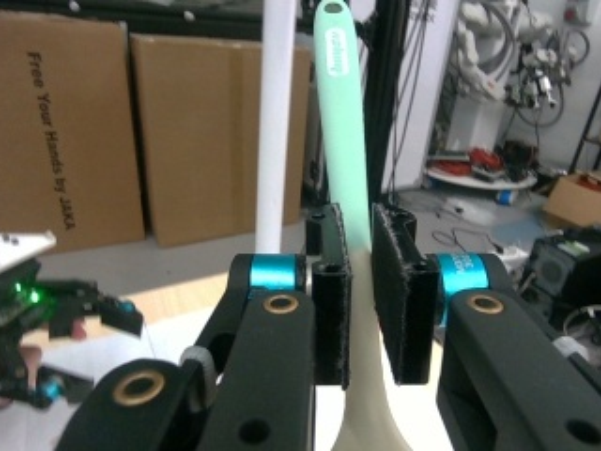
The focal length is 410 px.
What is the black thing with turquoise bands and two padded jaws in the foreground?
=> A gripper
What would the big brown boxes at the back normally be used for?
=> Packing and shipping goods
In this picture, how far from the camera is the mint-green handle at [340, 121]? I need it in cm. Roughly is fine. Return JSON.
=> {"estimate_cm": 12}
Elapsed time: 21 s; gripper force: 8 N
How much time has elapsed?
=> 21 seconds have elapsed.
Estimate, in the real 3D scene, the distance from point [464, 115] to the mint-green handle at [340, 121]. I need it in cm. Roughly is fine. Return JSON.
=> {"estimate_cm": 306}
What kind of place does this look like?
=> It looks like a robotics lab or workshop, with machinery and cables around.
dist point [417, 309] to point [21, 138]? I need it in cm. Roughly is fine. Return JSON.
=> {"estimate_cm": 191}
